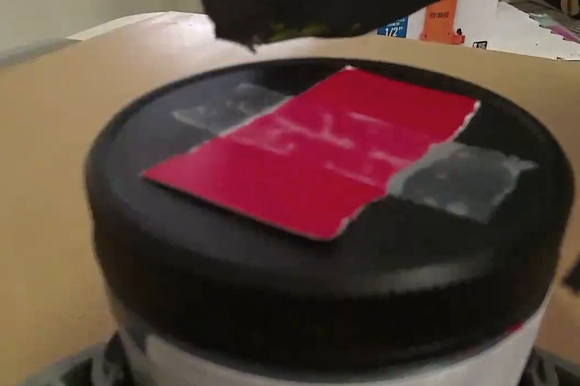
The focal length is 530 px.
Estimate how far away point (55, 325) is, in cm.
15.1
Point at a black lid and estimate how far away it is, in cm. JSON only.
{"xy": [420, 282], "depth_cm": 5.8}
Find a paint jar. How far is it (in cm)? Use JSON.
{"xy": [327, 376], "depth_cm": 6.3}
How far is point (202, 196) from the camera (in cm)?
6.7
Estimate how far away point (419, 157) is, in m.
0.077
